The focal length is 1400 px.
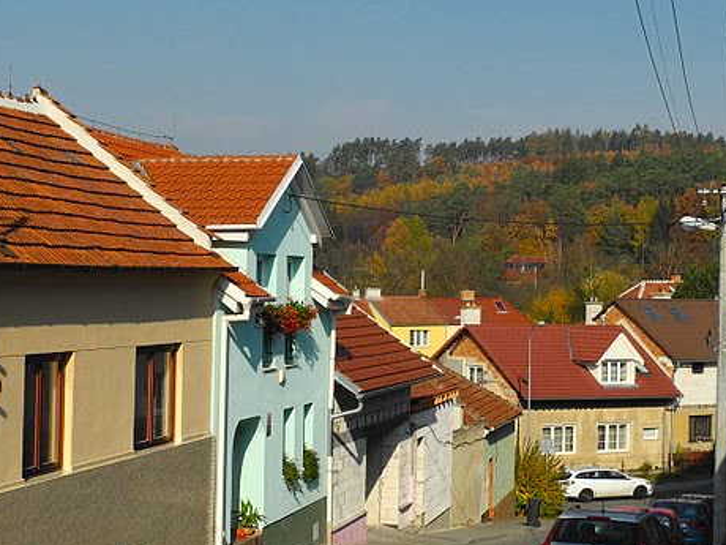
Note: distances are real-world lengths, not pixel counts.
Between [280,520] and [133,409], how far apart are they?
6.35m

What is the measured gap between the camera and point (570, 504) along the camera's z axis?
5252 cm

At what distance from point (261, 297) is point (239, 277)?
446mm

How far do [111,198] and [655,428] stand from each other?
4869 cm

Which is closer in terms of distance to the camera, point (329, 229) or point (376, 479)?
point (329, 229)

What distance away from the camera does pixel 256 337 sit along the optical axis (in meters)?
21.8

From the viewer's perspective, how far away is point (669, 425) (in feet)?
212

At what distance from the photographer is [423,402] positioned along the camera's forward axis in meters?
31.2

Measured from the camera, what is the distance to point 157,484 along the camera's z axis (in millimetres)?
18369

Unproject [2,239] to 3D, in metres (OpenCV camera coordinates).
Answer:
(-3.72, -0.34, 14.64)

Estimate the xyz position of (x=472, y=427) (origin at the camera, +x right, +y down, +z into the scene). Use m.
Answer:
(2.91, 4.10, 37.12)

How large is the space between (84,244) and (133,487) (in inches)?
128

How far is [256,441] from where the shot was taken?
2227 cm

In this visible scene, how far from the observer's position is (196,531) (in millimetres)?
19882

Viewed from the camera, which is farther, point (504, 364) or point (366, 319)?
point (504, 364)

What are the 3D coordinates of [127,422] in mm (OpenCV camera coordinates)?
(-2921, 1858, 17525)

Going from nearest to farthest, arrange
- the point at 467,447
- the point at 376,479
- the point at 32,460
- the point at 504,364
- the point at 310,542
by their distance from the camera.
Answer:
the point at 32,460 → the point at 310,542 → the point at 376,479 → the point at 467,447 → the point at 504,364

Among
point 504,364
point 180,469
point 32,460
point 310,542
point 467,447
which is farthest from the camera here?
point 504,364

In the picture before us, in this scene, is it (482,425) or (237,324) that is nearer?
(237,324)

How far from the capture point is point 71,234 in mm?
16439

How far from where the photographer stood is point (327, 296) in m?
24.8

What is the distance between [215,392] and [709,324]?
5658 cm

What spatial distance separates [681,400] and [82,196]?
172ft
